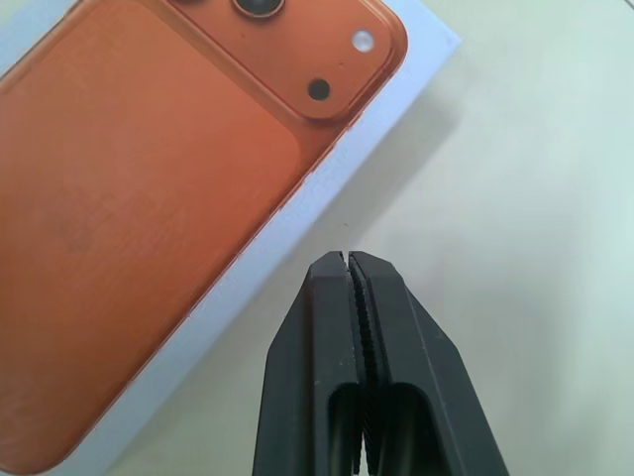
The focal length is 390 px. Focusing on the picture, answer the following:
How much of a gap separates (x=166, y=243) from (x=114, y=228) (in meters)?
0.015

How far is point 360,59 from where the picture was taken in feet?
0.386

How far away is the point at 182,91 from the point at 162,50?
14mm

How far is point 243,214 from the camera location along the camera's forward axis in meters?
0.115

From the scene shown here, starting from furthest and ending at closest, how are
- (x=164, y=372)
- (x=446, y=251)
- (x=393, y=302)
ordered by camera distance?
(x=446, y=251) > (x=164, y=372) > (x=393, y=302)

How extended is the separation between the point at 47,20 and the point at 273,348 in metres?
0.114

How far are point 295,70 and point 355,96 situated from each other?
0.019 m

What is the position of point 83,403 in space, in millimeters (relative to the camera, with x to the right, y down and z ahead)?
(-61, 44, 103)

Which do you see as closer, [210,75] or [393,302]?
[393,302]

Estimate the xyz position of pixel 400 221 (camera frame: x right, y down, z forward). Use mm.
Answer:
(33, -6, 145)

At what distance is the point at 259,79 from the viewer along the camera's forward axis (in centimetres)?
11.5

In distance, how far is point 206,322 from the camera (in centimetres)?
10.8

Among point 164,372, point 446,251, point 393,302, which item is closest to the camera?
point 393,302

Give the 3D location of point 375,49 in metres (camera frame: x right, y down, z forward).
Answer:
(0.019, -0.057, 0.118)

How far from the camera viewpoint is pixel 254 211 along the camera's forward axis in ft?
0.379

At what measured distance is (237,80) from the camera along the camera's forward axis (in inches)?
4.62

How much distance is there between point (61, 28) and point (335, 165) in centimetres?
8.8

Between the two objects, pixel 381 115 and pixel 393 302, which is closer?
pixel 393 302

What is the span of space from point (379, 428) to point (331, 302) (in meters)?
0.022

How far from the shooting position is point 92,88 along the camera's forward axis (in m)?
0.113

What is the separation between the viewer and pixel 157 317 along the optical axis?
0.359 ft

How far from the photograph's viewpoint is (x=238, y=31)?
11.5cm
